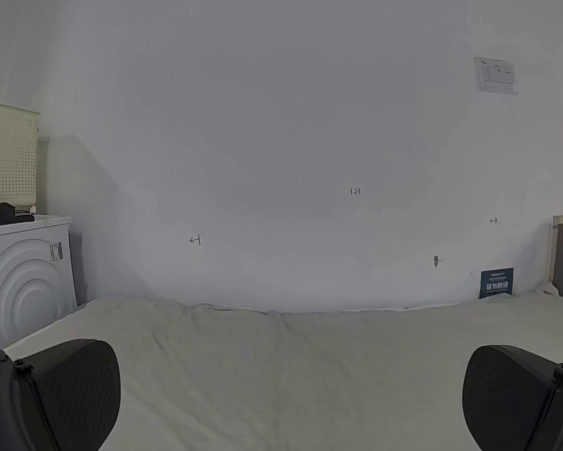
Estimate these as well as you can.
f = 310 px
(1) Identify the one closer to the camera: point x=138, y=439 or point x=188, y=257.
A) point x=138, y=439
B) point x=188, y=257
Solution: A
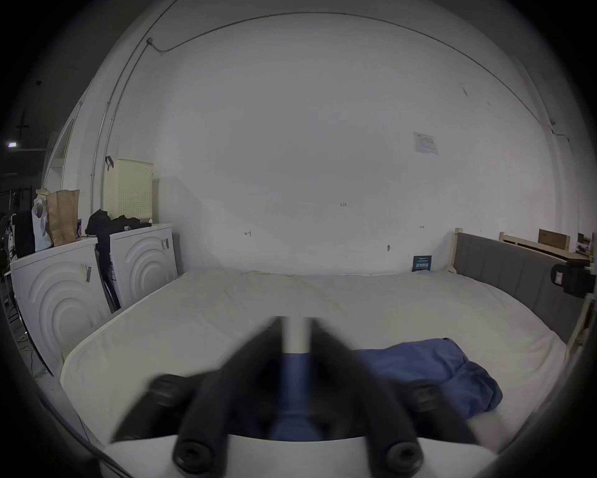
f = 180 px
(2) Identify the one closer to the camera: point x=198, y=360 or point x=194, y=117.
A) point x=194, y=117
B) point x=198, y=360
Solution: B
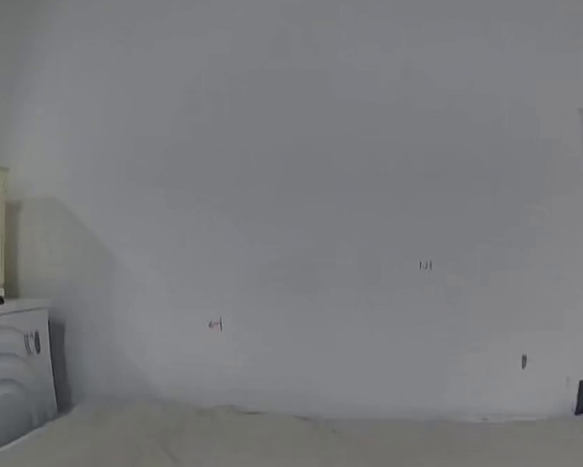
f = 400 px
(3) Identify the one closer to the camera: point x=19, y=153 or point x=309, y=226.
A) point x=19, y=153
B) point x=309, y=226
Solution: B
